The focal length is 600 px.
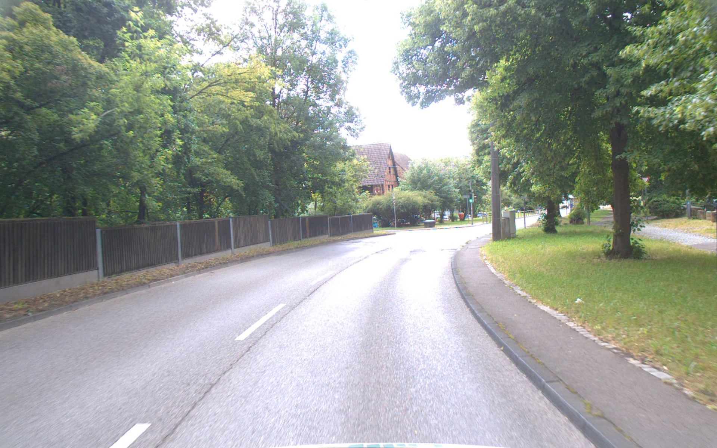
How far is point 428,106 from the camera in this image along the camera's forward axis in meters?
16.5

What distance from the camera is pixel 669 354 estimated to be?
5.81 metres

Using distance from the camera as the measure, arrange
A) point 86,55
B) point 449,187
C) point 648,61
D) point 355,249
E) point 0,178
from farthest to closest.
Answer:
1. point 449,187
2. point 355,249
3. point 0,178
4. point 86,55
5. point 648,61

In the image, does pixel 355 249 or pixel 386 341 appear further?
pixel 355 249

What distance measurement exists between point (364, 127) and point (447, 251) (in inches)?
327

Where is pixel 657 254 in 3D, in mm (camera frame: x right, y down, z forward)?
(7742, 857, 15905)

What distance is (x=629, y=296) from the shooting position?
873 cm

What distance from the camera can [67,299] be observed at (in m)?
9.88

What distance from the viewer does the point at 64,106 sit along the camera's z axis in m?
10.7

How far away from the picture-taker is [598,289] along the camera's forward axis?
9616mm

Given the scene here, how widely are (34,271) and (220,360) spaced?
4879 mm

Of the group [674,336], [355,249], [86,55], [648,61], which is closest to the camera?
[674,336]

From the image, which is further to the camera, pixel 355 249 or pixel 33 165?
pixel 355 249

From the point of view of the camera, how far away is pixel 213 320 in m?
8.91

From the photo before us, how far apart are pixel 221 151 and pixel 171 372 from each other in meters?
18.3

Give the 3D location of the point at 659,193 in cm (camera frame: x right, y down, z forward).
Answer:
(584, -50, 1193)

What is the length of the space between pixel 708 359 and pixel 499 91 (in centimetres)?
1122

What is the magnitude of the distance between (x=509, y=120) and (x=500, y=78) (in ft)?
4.00

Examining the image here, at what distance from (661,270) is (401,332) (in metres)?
6.28

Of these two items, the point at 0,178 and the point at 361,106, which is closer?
the point at 0,178

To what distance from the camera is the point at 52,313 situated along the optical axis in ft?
29.9

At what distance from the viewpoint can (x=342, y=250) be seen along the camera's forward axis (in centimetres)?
2499

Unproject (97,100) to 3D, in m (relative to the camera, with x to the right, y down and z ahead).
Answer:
(-4.69, -2.01, 10.59)
